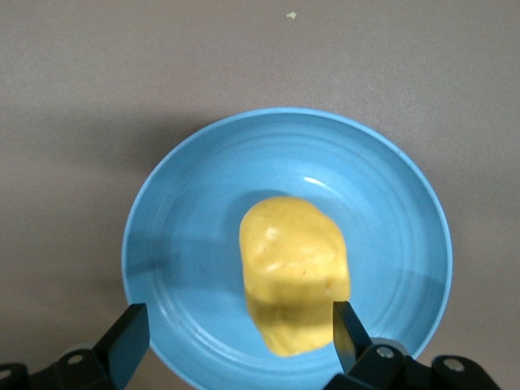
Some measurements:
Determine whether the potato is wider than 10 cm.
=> No
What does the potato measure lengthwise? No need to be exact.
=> 8 cm
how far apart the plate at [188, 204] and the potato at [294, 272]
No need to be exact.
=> 8 cm
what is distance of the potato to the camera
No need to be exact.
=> 16 cm
